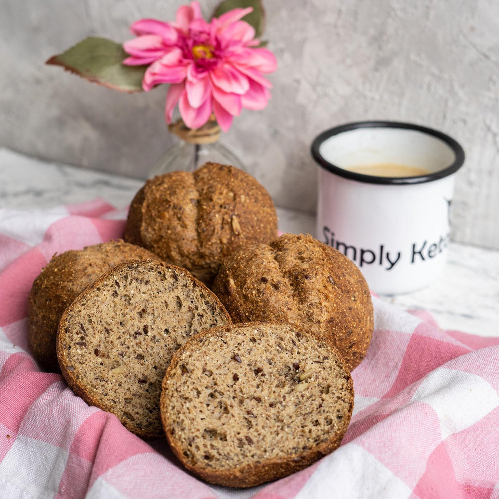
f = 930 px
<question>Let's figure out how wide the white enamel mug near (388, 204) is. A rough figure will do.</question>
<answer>Approx. 82mm</answer>
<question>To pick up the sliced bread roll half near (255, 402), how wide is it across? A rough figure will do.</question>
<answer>Approx. 86mm</answer>
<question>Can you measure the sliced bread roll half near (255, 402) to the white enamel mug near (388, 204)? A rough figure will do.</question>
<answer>Approx. 169mm</answer>
